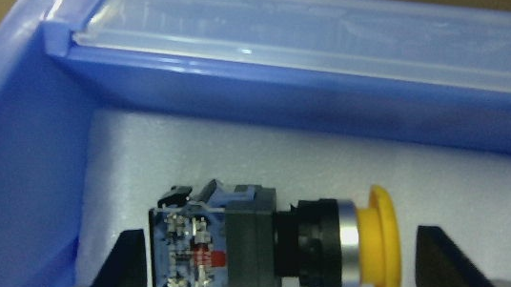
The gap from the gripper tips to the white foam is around 8.0 cm.
